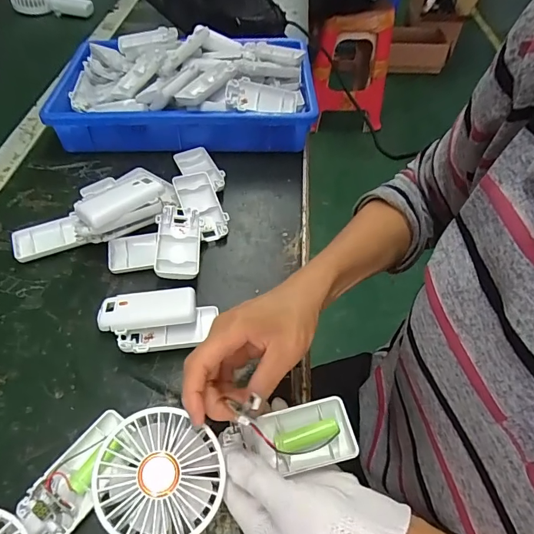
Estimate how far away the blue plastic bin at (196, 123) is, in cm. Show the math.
Opposite edges: (42, 107), (318, 107)
Physical span ~ 41.2 cm
Span in pixels = 318 - 42 = 276 px
Focal length ~ 410 px
Depth = focal length * physical span / span in pixels = 410 * 41.2 / 276 = 61.2 cm
